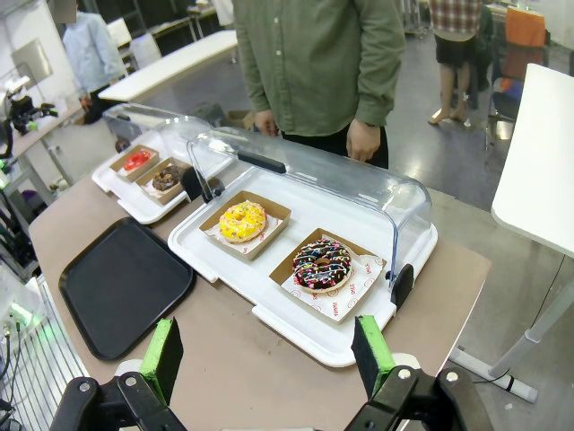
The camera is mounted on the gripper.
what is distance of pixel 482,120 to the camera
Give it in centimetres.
approximately 227.7cm
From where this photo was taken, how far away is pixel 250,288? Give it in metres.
approximately 0.541m
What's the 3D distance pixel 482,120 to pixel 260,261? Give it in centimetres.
approximately 255.3cm
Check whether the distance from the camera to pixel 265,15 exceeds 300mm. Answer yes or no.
yes
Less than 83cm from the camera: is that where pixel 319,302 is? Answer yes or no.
yes
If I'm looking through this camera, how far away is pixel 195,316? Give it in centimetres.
approximately 52.5cm
